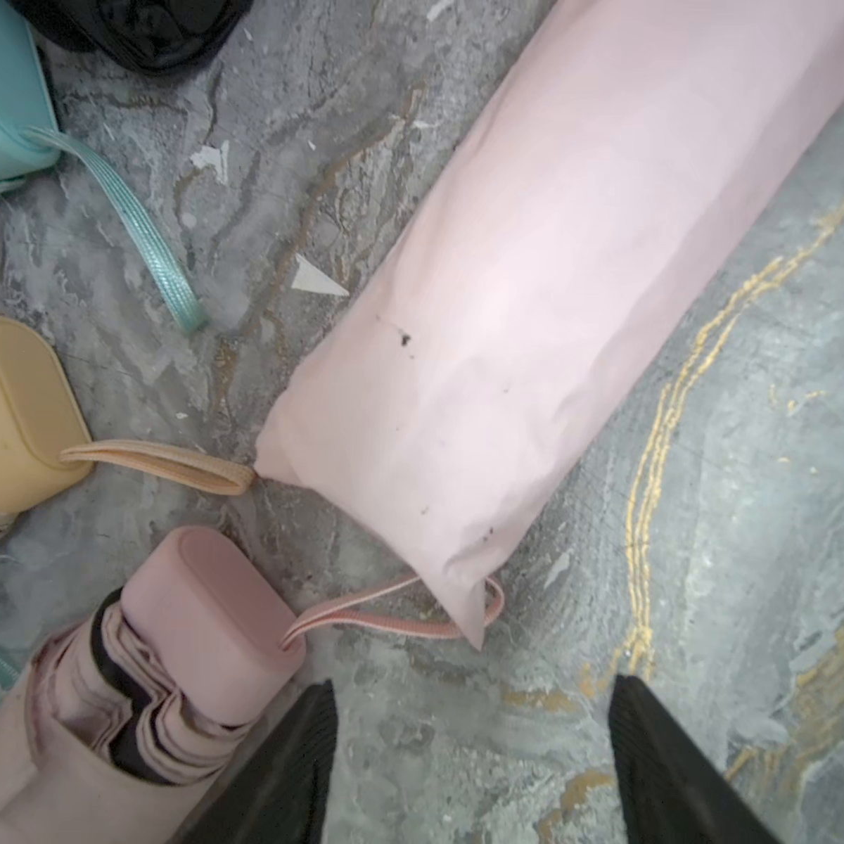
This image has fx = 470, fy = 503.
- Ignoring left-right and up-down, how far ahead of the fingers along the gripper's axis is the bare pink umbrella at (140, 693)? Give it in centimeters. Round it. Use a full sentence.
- Projected onto the approach axis, the distance from the fingertips to the bare pink umbrella at (140, 693) comes to 2 cm.
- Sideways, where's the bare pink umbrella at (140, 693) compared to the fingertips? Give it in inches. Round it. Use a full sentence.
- Seen from the wrist camera, the bare pink umbrella at (140, 693) is offset from the fingertips by 4 in left.
